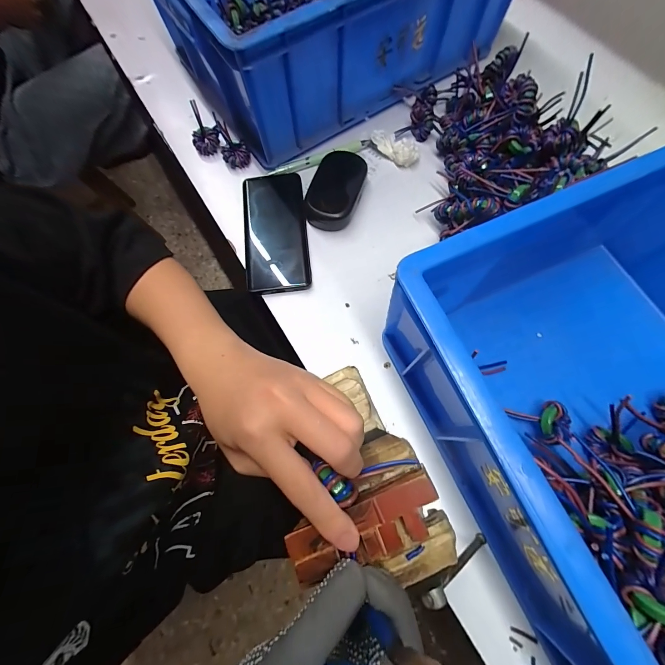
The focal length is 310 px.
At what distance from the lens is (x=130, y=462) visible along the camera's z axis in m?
0.322

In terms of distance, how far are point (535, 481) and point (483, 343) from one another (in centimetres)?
18.2

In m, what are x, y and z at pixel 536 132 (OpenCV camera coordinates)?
(0.222, -0.218, 0.340)

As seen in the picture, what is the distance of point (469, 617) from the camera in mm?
266

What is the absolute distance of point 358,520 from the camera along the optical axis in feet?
0.633

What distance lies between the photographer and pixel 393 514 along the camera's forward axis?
0.192 metres

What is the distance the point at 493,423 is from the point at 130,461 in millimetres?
343

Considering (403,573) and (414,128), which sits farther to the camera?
(414,128)

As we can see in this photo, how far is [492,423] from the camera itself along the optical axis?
0.590ft

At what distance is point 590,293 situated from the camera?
34.7cm

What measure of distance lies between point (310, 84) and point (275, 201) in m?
0.132

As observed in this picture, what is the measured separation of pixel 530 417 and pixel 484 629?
7.21 inches

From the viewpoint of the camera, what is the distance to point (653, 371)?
0.315 metres

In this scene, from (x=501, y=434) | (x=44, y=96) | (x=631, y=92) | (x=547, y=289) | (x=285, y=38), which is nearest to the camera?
(x=501, y=434)

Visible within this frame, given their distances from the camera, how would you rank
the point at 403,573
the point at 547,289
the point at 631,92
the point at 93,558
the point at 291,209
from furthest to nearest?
the point at 631,92 → the point at 291,209 → the point at 547,289 → the point at 93,558 → the point at 403,573

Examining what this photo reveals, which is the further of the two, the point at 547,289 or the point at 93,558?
the point at 547,289

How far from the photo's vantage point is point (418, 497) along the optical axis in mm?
193

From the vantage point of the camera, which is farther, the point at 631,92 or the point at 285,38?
the point at 631,92

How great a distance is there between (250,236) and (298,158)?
0.406ft

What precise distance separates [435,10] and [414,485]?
520 mm

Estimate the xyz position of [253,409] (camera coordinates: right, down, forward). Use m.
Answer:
(-0.046, 0.045, 0.184)

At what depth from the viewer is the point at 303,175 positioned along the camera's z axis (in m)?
0.425

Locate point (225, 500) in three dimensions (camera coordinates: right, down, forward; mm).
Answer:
(-139, 218, 406)
